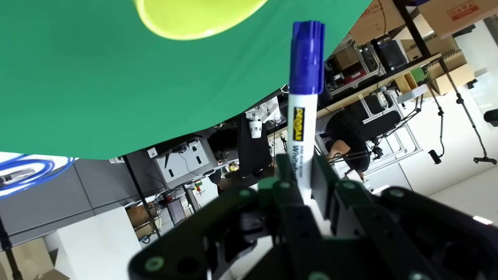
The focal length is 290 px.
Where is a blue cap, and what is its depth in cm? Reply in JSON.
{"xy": [306, 47], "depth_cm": 14.4}
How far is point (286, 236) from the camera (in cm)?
8.8
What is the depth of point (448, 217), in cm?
10.5
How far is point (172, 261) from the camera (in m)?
0.083
